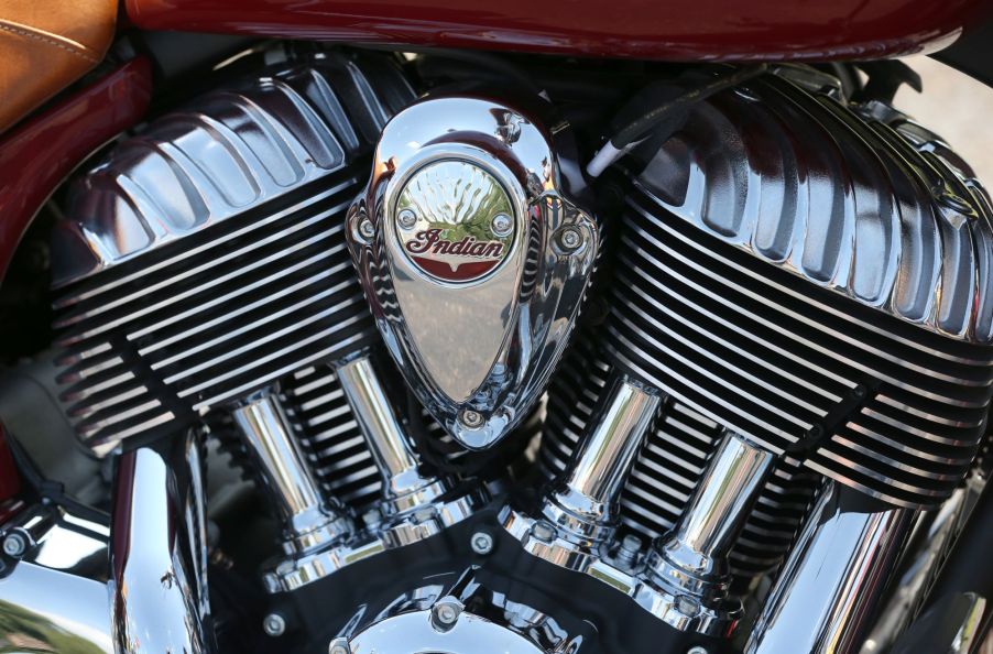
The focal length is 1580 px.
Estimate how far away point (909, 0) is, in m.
0.87
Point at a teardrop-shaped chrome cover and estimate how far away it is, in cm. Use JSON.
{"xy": [473, 259], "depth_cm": 93.7}
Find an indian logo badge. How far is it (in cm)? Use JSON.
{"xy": [455, 221], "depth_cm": 93.2}
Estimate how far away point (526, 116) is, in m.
0.94
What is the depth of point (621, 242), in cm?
99.3
